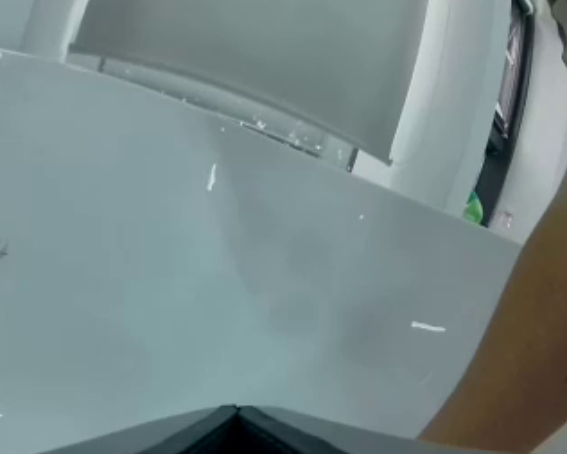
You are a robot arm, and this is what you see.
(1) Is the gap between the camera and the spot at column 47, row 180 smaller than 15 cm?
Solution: no
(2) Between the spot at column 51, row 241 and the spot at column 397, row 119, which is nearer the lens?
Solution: spot at column 51, row 241
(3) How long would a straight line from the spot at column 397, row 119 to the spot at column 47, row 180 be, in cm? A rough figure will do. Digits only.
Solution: 76
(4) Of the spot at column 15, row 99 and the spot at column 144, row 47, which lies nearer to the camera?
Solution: spot at column 15, row 99
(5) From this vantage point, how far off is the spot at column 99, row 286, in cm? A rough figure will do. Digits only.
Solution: 25
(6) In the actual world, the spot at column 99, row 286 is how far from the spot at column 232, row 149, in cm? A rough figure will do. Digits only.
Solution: 22
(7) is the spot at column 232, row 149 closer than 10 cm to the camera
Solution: no
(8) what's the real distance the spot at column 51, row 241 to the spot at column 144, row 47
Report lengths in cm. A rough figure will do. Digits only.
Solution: 39
